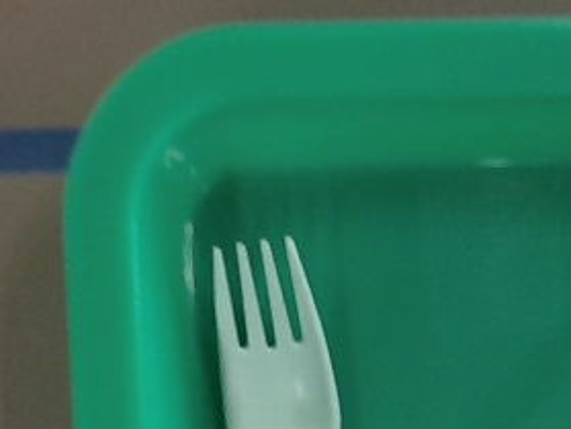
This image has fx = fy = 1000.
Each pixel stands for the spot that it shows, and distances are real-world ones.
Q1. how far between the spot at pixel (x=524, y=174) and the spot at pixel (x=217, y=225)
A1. As the crow flies, the spot at pixel (x=524, y=174) to the spot at pixel (x=217, y=225) is 7.0 centimeters.

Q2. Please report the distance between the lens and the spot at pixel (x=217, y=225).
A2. The depth at the spot at pixel (x=217, y=225) is 22.4 centimeters.

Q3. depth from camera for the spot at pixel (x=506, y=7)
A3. In this image, the depth of the spot at pixel (x=506, y=7) is roughly 24.0 centimeters.

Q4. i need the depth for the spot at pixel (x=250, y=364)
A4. The depth of the spot at pixel (x=250, y=364) is 21.6 centimeters.

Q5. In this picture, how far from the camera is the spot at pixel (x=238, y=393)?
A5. The spot at pixel (x=238, y=393) is at a depth of 21.5 centimeters.

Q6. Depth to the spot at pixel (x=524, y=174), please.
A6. The spot at pixel (x=524, y=174) is at a depth of 22.7 centimeters.

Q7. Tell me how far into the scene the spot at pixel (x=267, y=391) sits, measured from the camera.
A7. From the lens, the spot at pixel (x=267, y=391) is about 21.5 centimeters away.

